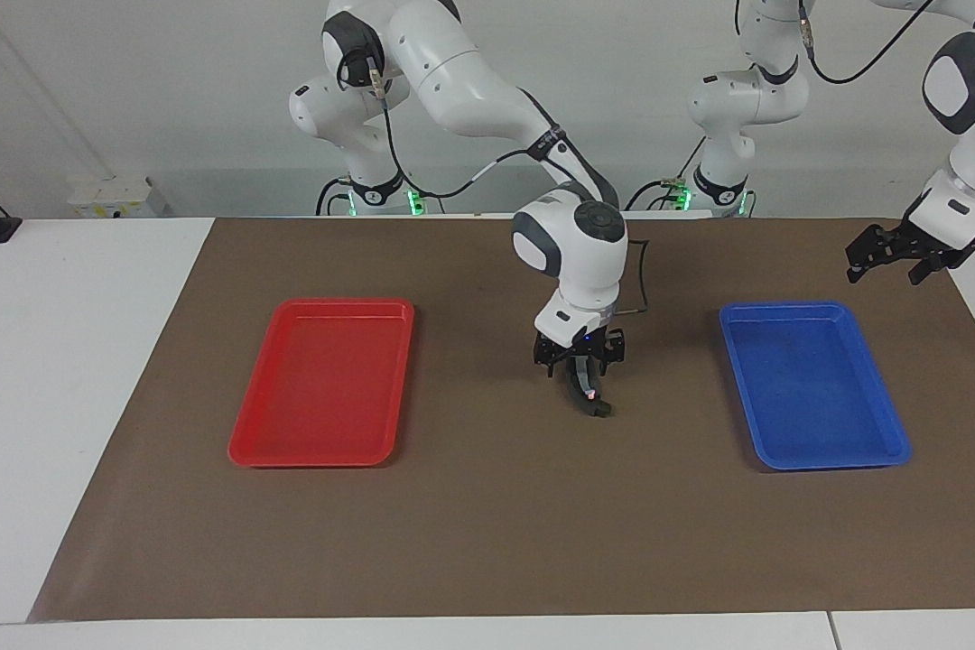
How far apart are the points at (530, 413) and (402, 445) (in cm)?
22.1
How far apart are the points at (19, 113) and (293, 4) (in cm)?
95.8
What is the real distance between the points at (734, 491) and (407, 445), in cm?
54.0
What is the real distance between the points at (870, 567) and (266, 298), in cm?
115.0
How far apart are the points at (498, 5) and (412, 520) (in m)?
1.310
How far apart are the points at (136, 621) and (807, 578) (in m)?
0.950
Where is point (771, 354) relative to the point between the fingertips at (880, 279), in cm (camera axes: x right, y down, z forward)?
-5.9, 12.0, 24.6
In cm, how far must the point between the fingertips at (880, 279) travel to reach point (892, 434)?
30.9
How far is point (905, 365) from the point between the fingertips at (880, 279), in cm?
34.2
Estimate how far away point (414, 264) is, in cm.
115.9
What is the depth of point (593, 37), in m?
1.550
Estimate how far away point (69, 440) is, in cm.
91.7
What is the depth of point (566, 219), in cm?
72.2
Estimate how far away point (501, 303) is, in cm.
110.2
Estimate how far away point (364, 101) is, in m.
1.106
